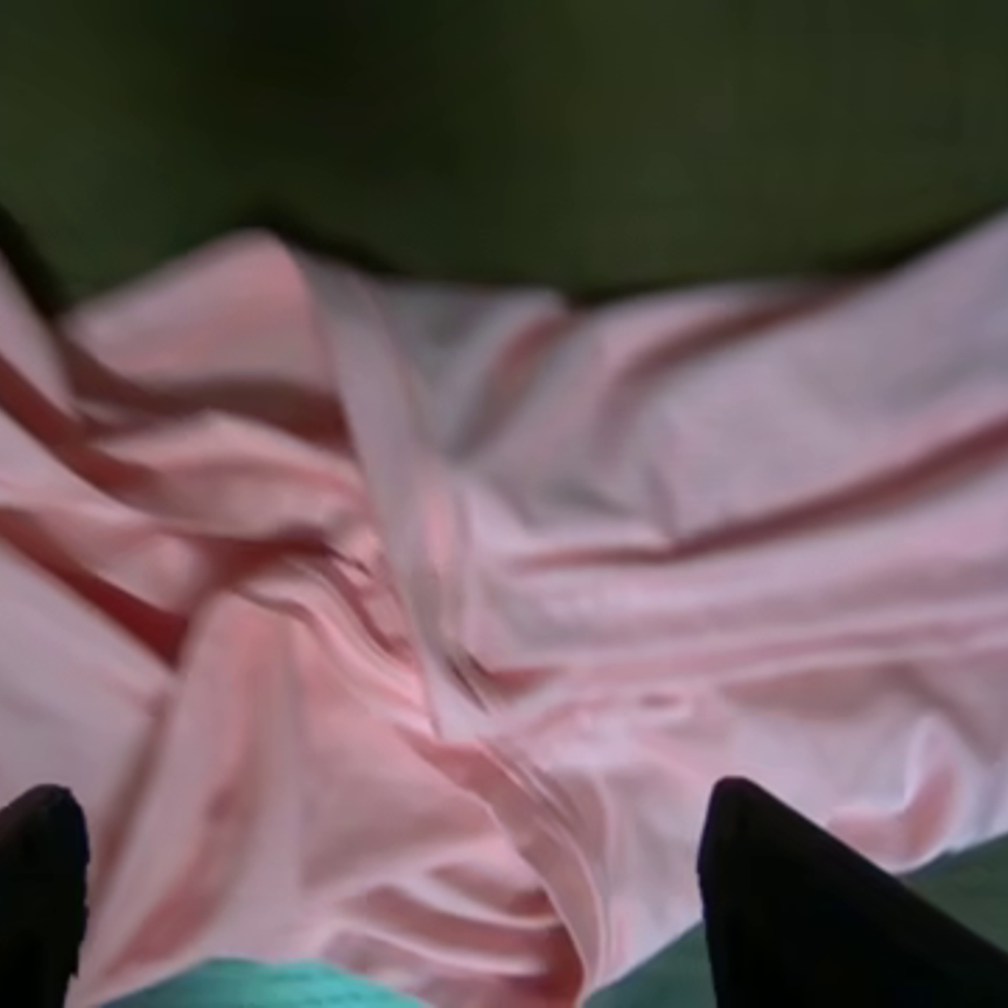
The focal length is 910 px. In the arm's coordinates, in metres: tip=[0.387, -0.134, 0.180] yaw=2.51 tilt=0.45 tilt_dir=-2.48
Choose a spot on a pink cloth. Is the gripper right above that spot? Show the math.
Pink cloth: at (345, 561)
Spot straight below the gripper: (292, 612)
Offset right in the image ≈ 0.014 m
Offset up in the image ≈ 0.014 m
Image right, in the arm's axes = (cos(yaw), sin(yaw)) = (cos(2.51), sin(2.51)) = (-0.807, 0.590)
Image up, in the arm's axes = (-sin(yaw), cos(yaw)) = (-0.590, -0.807)
Move = offset right × image right + offset up × image up = 0.014 × (-0.807, 0.590) + 0.014 × (-0.590, -0.807) = (-0.020, -0.003) m
Target = tip + move = (0.387, -0.134) + (-0.020, -0.003) = (0.367, -0.137) m
Distance to move = √((-0.020)² + (-0.003)²) = 0.02022 m
Lined up (within 0.02 m)? 0.02022 ≥ 0.02, so no
